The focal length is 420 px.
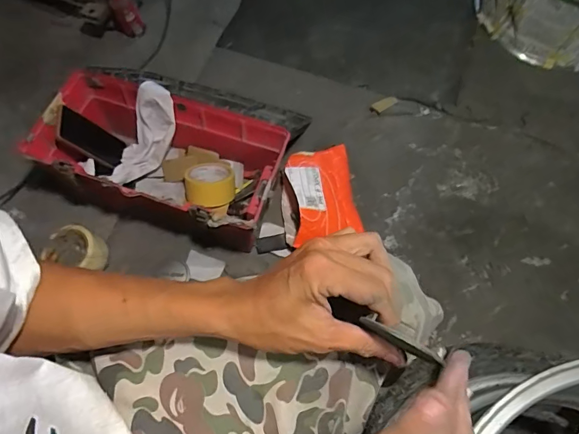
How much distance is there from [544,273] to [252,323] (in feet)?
2.442

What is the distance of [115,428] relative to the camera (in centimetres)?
33.1

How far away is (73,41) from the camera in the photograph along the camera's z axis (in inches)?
43.75

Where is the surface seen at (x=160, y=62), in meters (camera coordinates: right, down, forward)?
(-0.326, -0.391, 1.055)

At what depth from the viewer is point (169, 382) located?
1.163 feet

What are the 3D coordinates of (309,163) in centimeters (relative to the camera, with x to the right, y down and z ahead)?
(4.1, -10.7, 82.5)

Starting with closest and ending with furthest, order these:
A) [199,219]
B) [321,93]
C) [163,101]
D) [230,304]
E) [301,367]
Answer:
[230,304]
[301,367]
[199,219]
[163,101]
[321,93]

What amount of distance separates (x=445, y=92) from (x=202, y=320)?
0.905 m

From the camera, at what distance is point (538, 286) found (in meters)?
0.810

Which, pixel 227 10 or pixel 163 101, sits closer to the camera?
pixel 163 101

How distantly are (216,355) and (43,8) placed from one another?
117.2 cm

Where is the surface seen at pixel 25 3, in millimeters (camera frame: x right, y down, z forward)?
(-715, -578, 1127)

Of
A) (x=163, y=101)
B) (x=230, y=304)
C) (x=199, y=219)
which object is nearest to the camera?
(x=230, y=304)

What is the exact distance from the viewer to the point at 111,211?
857 mm

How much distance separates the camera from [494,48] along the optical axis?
41.09 inches

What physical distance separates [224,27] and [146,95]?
43.0cm

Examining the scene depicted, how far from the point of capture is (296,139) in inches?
36.06

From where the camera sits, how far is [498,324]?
77.5 cm

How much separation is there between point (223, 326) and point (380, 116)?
75.2cm

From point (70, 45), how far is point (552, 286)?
1287mm

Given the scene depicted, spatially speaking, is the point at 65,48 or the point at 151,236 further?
the point at 65,48

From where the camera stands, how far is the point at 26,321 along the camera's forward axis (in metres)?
0.327

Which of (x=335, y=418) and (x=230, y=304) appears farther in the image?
(x=335, y=418)
